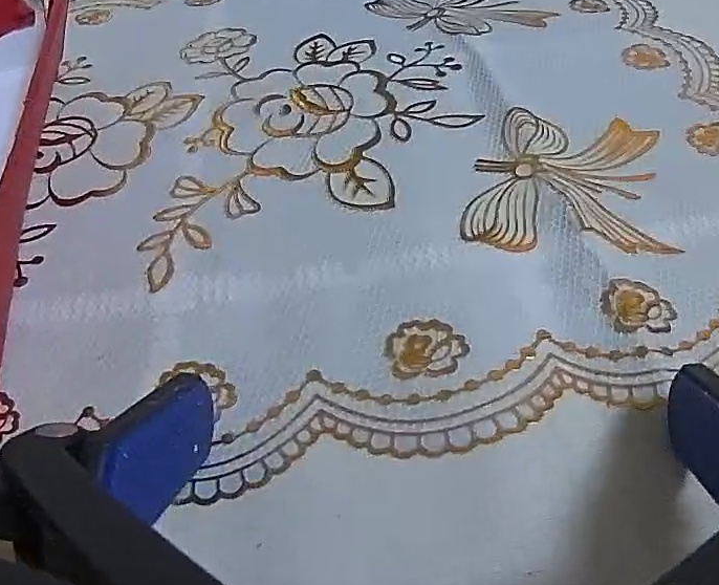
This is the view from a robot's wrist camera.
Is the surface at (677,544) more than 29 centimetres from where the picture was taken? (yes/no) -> No.
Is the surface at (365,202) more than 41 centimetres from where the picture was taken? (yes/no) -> No.
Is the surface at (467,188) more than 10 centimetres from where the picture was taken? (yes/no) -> Yes.
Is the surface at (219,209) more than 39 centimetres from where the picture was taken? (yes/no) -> No.
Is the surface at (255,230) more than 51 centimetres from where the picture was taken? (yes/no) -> No.
